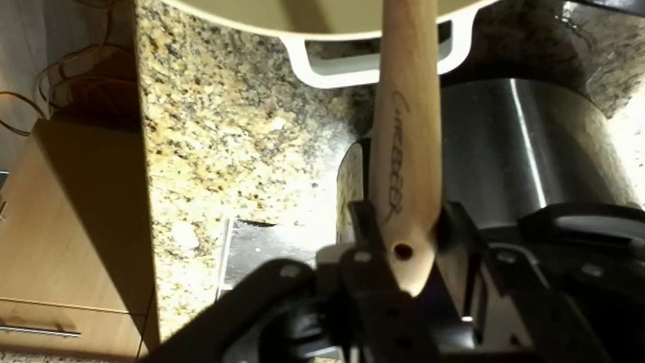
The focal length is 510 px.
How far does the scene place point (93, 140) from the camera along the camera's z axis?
1.62 m

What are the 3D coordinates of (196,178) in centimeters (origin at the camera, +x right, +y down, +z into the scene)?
(-14.4, -0.3, 57.7)

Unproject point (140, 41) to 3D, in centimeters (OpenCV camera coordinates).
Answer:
(-15.4, -11.8, 43.0)

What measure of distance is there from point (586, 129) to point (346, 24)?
261 millimetres

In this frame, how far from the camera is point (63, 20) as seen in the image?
1431 mm

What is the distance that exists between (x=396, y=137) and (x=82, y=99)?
5.646 ft

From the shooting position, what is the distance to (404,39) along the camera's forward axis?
0.17 meters

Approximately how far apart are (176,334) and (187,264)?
2.204ft

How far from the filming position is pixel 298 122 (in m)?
0.50

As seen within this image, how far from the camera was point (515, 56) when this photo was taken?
1.419ft

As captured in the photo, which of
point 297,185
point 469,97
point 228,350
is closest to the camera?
point 228,350

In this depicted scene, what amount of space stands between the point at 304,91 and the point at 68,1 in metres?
1.21

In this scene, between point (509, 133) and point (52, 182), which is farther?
point (52, 182)

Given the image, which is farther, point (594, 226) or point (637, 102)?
point (637, 102)

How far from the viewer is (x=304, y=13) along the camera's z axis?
0.709ft

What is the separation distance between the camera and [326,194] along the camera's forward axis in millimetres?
596

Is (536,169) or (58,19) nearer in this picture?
(536,169)

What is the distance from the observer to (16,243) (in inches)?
52.77

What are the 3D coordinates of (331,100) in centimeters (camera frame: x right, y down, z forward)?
(0.9, -7.6, 47.7)

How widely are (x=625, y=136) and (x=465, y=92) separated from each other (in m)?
0.22

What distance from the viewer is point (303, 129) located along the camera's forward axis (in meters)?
0.51

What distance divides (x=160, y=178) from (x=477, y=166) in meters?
0.36

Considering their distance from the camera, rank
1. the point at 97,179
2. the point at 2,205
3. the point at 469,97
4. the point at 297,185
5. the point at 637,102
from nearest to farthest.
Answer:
the point at 469,97, the point at 637,102, the point at 297,185, the point at 2,205, the point at 97,179
